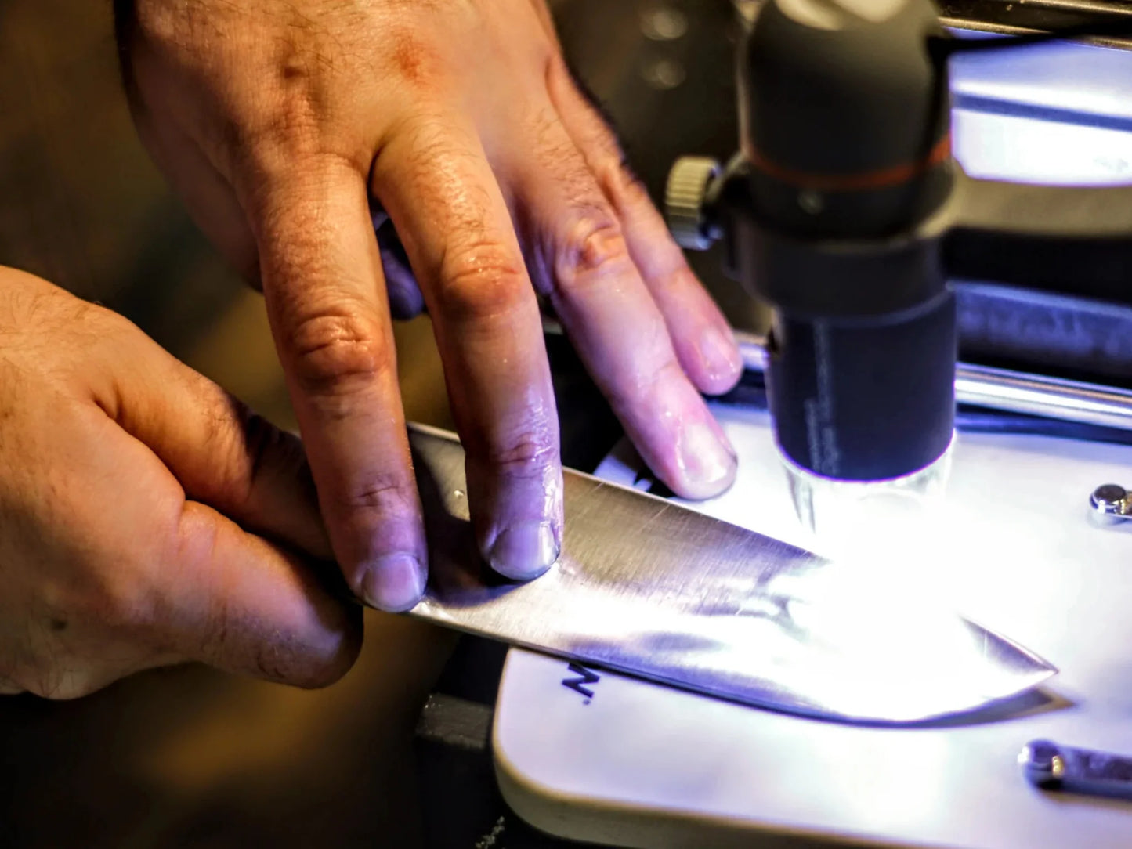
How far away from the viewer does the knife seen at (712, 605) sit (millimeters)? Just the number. 344
